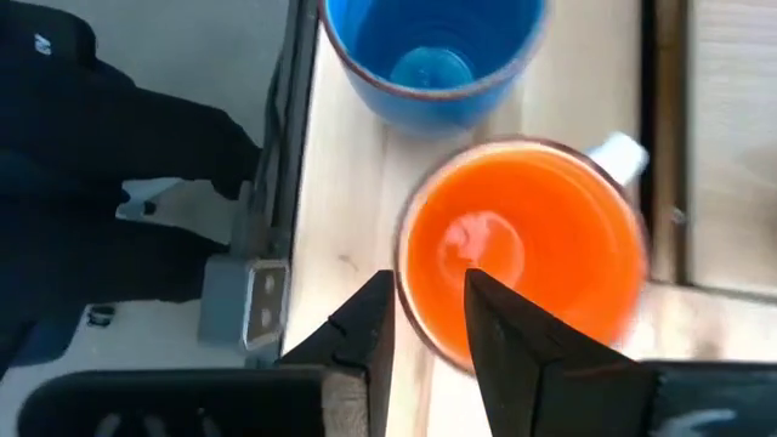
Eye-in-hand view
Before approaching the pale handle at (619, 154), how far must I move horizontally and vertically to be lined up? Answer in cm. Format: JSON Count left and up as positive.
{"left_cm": -7.8, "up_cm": 2.6}
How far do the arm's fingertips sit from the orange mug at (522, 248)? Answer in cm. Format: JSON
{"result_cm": 8.9}
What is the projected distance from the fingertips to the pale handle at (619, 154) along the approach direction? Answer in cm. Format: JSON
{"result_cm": 5.9}
